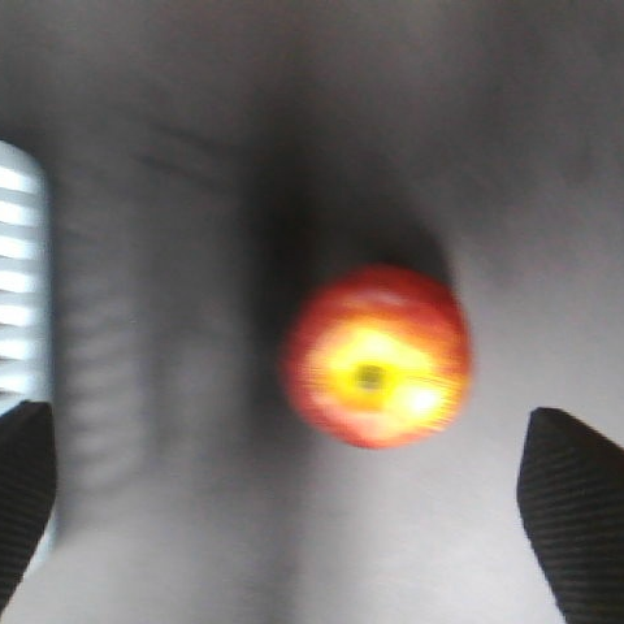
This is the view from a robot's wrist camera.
How far ahead of the fingertips is the apple, measured along the gripper's pointing direction? (in centimetres) 10.1
Is the apple to the gripper's left or to its right? right
